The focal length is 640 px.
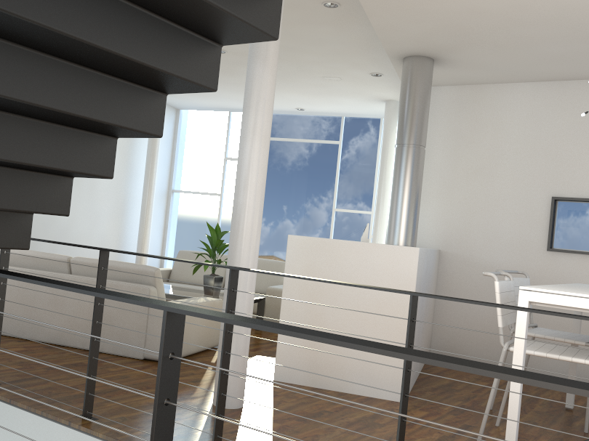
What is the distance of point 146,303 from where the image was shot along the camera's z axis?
107 cm

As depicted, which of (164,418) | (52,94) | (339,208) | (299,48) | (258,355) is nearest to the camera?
(164,418)

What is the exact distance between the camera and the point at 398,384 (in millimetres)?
3502

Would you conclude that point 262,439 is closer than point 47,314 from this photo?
Yes

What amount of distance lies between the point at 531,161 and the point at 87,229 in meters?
4.67

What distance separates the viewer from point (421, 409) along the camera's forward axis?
133 inches

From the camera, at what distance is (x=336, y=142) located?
8219 millimetres

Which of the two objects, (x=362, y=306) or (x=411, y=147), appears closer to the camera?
(x=362, y=306)

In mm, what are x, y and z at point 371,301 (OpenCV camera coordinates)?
(424, 450, 3566)

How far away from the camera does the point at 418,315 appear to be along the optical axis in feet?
12.6

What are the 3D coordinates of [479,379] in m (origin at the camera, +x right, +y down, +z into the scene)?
(1.24, 1.07, 4.35)

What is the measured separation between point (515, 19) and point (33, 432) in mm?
3289

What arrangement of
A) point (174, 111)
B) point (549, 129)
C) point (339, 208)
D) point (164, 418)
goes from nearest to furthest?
point (164, 418), point (549, 129), point (339, 208), point (174, 111)

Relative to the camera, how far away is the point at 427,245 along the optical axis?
17.5 ft

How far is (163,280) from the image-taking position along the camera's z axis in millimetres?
6709

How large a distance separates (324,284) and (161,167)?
5.40 m

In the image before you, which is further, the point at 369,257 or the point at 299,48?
the point at 299,48

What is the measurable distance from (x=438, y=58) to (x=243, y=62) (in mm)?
2081

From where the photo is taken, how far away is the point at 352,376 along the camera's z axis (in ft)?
11.7

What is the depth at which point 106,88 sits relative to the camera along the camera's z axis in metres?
2.19

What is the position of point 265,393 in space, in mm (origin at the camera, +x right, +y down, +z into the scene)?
(-151, 910, 3385)

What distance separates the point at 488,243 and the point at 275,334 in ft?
6.15

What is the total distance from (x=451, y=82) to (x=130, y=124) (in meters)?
3.56
